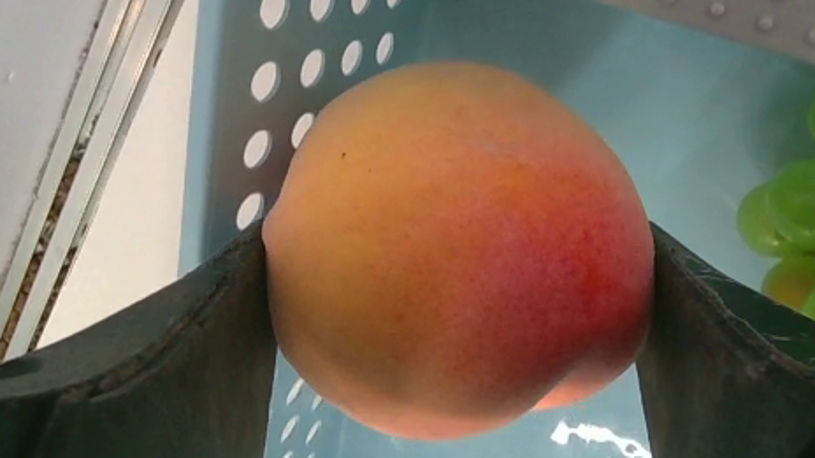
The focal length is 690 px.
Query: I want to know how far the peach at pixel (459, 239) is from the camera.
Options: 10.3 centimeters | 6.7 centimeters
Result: 10.3 centimeters
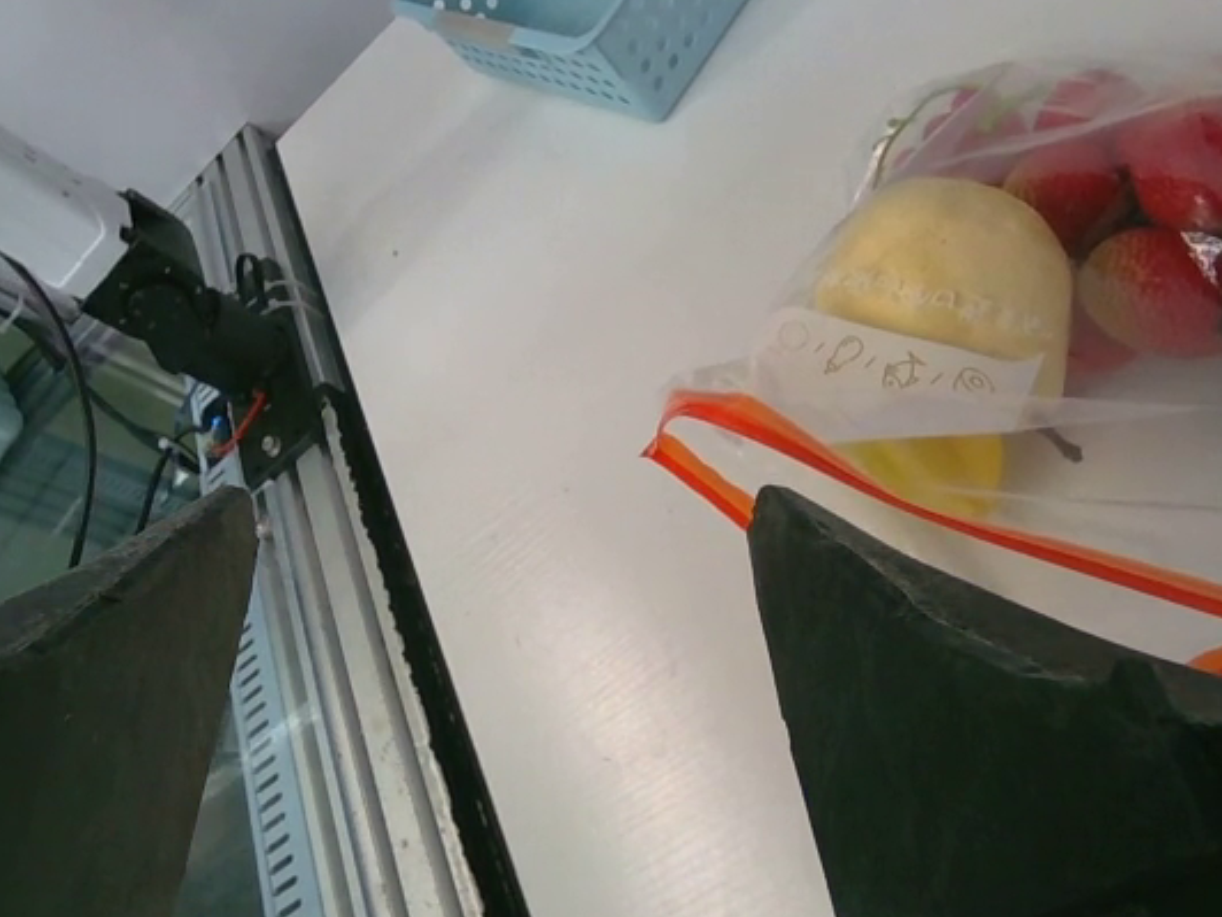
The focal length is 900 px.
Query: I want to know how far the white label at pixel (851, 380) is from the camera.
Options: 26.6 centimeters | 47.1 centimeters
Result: 26.6 centimeters
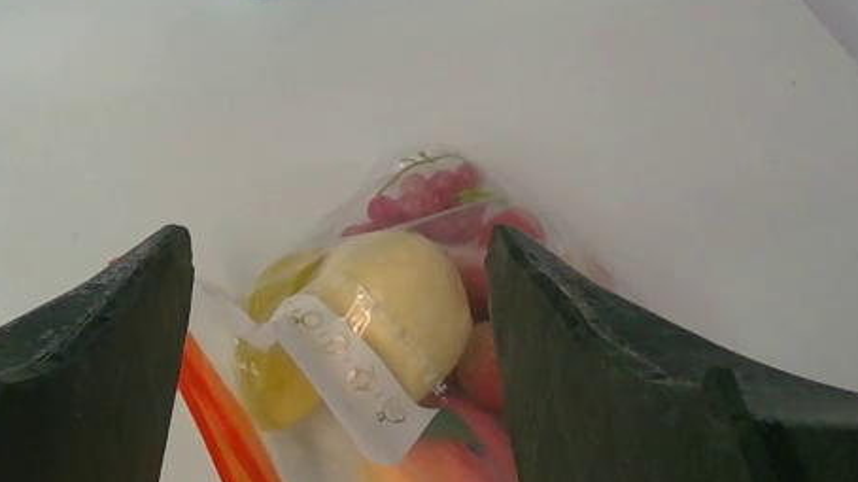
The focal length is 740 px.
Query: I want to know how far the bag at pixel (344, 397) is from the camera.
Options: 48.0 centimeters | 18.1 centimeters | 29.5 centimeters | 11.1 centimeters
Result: 29.5 centimeters
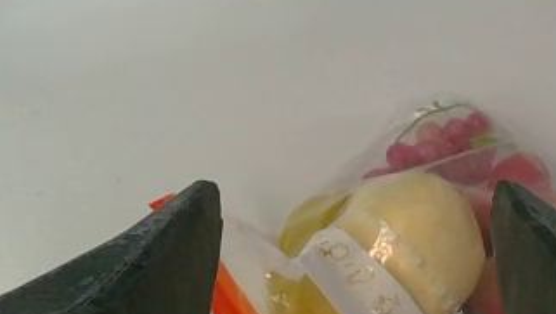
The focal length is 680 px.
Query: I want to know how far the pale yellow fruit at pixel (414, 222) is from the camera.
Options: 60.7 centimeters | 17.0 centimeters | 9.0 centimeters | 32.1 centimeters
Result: 32.1 centimeters
